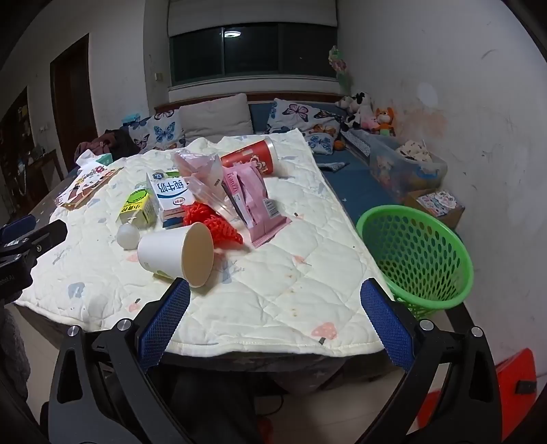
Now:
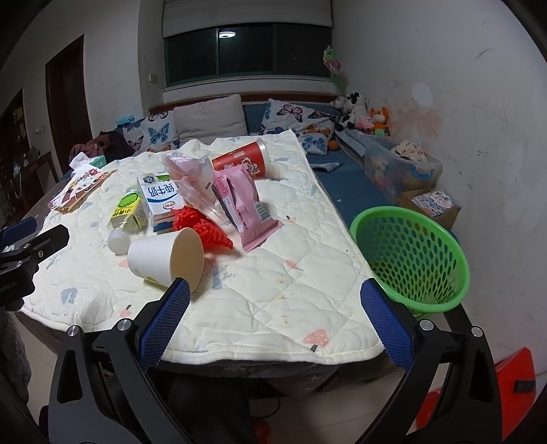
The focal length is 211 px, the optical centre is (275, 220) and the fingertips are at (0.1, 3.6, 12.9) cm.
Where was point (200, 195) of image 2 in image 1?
[210, 191]
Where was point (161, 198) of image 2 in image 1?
[171, 194]
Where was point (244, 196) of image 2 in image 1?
[254, 192]
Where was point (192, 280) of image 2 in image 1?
[201, 276]
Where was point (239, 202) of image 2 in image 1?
[249, 198]
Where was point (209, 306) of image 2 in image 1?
[218, 300]
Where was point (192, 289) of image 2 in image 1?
[201, 283]
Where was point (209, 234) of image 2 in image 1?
[219, 229]
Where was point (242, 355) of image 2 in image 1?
[252, 347]
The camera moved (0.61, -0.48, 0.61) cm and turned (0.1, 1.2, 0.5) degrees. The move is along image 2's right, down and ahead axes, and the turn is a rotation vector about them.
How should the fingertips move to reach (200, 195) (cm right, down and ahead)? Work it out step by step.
Match in image 1: (210, 191)
Lens distortion: small
Corrected for the turn = (210, 191) rotated by (-0.1, -1.2, -0.5) degrees = (205, 192)
Disparity in x = 205 - 200 = 5 px, too small to triangulate
Estimated depth ≈ 28.1 cm
Right of the camera ≈ -10.5 cm
Down from the camera ≈ -3.5 cm
From the fingertips = (right, down, depth) - fingertips = (-10.5, -3.5, 28.1) - (0.1, 3.6, 12.9) = (-10.6, -7.1, 15.2) cm
Between the fingers? no
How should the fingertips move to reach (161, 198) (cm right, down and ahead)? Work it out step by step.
Match in image 1: (171, 194)
Lens distortion: too large to triangulate
Estimated depth ≈ 30.6 cm
Right of the camera ≈ -18.5 cm
Down from the camera ≈ -3.6 cm
From the fingertips = (right, down, depth) - fingertips = (-18.5, -3.6, 30.6) - (0.1, 3.6, 12.9) = (-18.6, -7.2, 17.7) cm
Between the fingers? no
